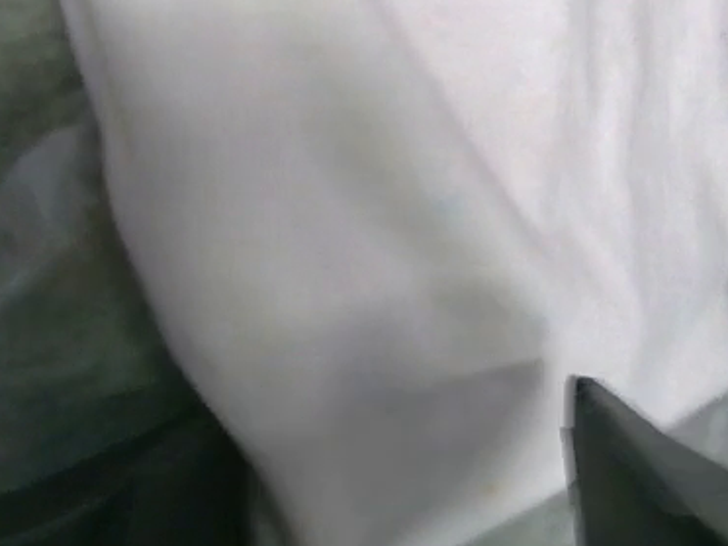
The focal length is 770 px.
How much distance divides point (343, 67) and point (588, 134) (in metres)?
0.072

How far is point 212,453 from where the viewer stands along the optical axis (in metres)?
0.120

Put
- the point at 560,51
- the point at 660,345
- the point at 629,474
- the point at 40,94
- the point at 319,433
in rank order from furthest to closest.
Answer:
the point at 660,345
the point at 560,51
the point at 319,433
the point at 40,94
the point at 629,474

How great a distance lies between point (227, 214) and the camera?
13.2cm

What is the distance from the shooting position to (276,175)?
0.136 m

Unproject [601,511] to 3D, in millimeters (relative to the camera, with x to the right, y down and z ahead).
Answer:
(37, 37, 114)

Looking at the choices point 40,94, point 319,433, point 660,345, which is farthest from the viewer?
point 660,345

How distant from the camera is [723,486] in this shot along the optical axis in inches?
3.36

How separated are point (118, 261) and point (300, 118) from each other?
39 millimetres

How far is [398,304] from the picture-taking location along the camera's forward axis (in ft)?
0.506

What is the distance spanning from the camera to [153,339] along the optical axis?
0.141 meters

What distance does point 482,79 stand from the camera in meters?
0.161

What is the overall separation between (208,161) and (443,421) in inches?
2.95

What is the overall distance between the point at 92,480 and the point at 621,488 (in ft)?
0.221

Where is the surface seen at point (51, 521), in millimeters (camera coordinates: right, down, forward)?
(-31, 25, 79)

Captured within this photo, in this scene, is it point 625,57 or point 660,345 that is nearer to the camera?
point 625,57

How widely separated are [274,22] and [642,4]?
107 millimetres

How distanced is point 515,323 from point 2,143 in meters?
0.106

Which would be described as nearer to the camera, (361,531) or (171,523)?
(171,523)

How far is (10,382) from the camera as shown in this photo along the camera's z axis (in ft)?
0.417

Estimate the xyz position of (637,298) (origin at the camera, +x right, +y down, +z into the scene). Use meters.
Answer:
(0.075, 0.007, 0.203)

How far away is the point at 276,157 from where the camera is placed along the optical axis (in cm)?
13.6

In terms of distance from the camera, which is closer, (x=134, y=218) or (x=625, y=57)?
(x=134, y=218)
